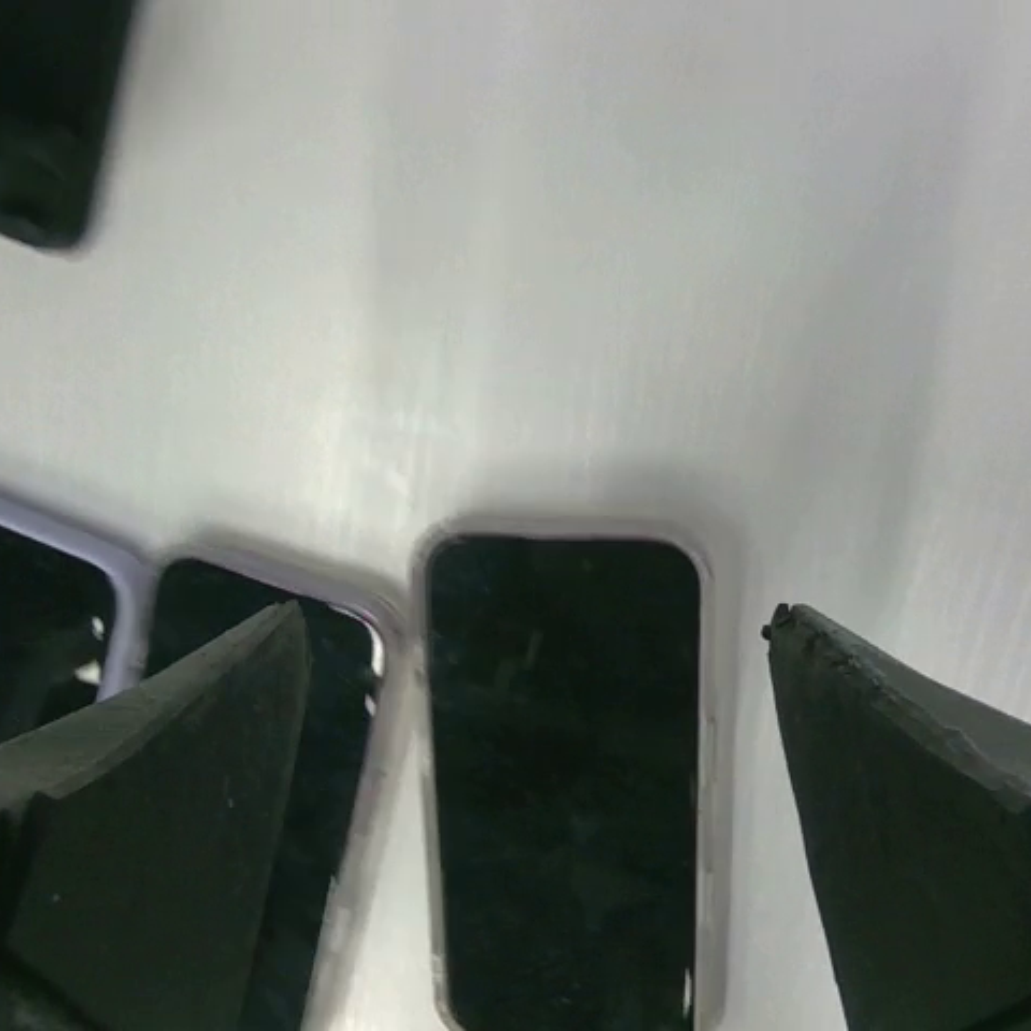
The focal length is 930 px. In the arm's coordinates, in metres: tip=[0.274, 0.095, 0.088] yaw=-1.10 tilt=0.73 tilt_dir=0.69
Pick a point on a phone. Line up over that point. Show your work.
Phone: pixel (561, 613)
Where the gripper would land: (602, 531)
Gap right in the picture ≈ -0.010 m
Gap up in the picture ≈ -0.021 m
Picture right, in the arm's axes = (cos(yaw), sin(yaw)) = (cos(-1.10), sin(-1.10)) = (0.454, -0.891)
Picture up, in the arm's axes = (-sin(yaw), cos(yaw)) = (0.891, 0.454)
Move = gap right × picture right + gap up × picture up = -0.010 × (0.454, -0.891) + (-0.021) × (0.891, 0.454) = (-0.023, -0.001) m
Goal = tip + move = (0.274, 0.095) + (-0.023, -0.001) = (0.251, 0.094) m
Length of the move = √((-0.023)² + (-0.001)²) = 0.023 m
Lined up before the move (within 0.02 m)? 0.023 ≥ 0.02, so no
